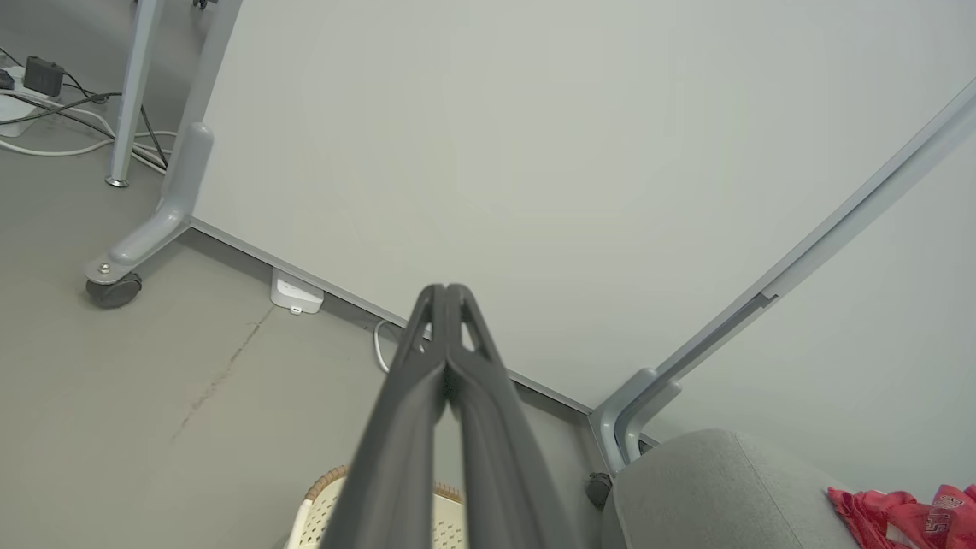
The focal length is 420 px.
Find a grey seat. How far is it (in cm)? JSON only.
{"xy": [720, 521], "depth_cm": 52.7}
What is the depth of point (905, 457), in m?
0.999
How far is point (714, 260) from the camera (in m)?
0.736
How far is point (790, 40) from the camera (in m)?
0.554
